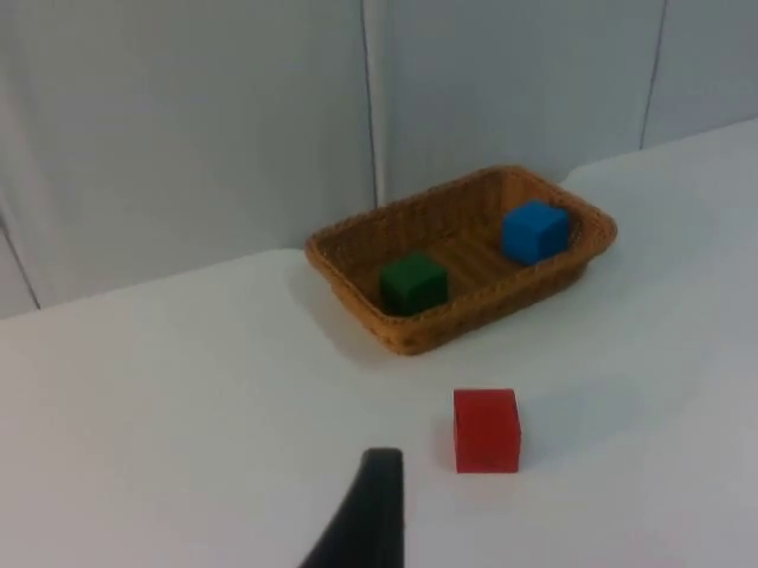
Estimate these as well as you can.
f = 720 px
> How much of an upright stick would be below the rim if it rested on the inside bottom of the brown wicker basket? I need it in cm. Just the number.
5.4
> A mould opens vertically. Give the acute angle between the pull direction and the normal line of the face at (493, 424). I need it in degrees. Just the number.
4
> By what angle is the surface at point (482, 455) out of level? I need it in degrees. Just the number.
87
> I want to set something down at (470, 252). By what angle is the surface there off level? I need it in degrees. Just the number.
0
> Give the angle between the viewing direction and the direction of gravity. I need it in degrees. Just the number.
54
